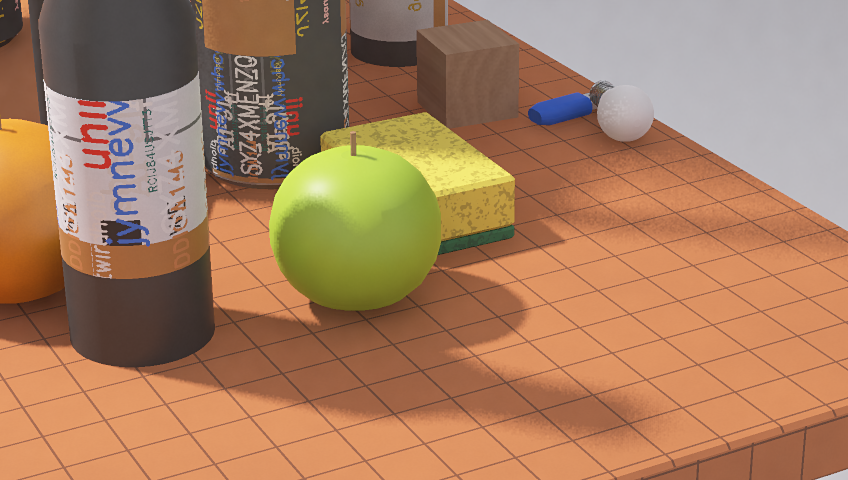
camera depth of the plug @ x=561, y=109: 1014 millimetres.
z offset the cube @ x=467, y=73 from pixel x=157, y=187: 244 millimetres.
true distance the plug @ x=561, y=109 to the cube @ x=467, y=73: 53 millimetres.
